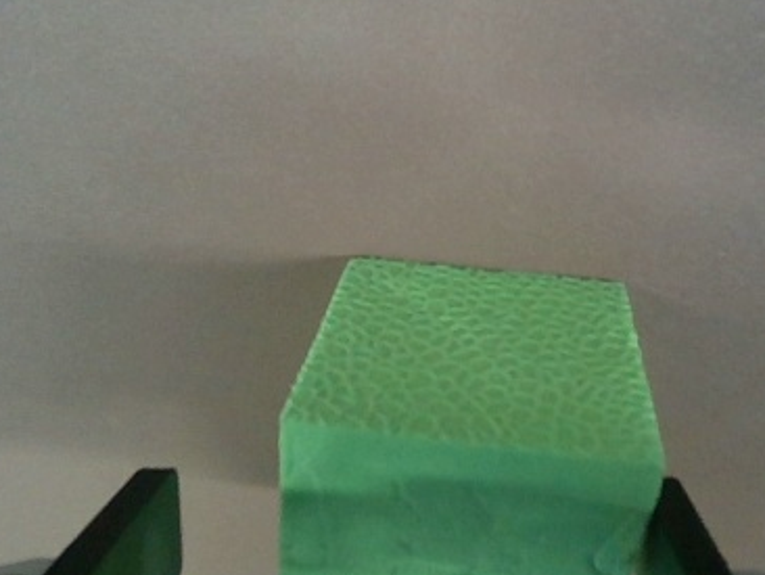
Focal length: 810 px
How far must the end effector travel sideways and vertically to aim directly at the green block @ (475, 446), in millimeters? Aligning the claw with the green block @ (475, 446) in the gripper frame takes 13 mm right and 29 mm up.
